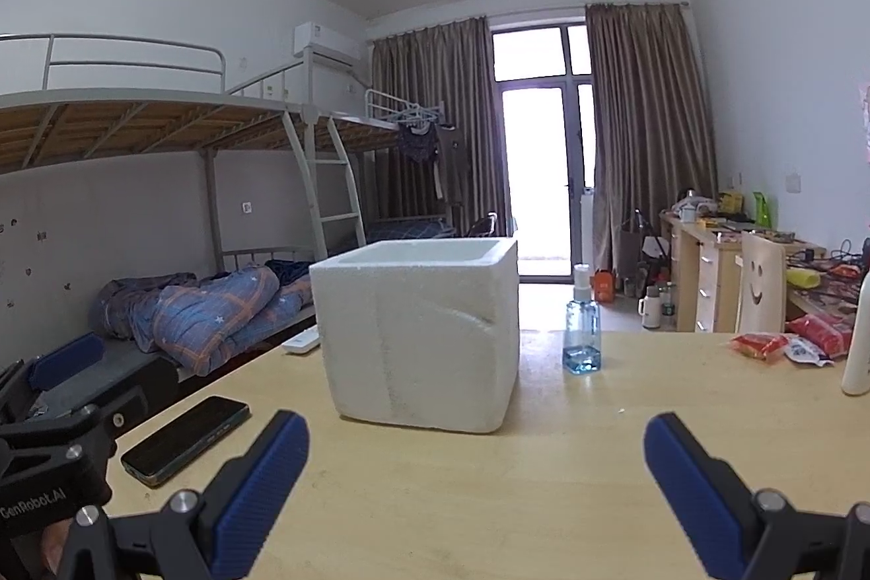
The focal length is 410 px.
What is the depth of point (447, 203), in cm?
357.5
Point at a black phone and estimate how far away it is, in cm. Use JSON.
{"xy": [153, 460], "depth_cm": 27.6}
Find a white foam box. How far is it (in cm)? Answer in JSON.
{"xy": [417, 323], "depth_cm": 34.1}
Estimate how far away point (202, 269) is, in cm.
221.9
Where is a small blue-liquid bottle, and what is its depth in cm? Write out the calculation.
Pixel: (582, 356)
Opposite edges: (578, 265), (582, 373)
Size in pixels = sqrt((582 - 578)^2 + (373 - 265)^2) = 108 px
Actual size ≈ 12.9 cm
Distance from the camera = focal length * actual size / size in pixels = 410 * 12.9 / 108 = 49.0 cm
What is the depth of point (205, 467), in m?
0.30
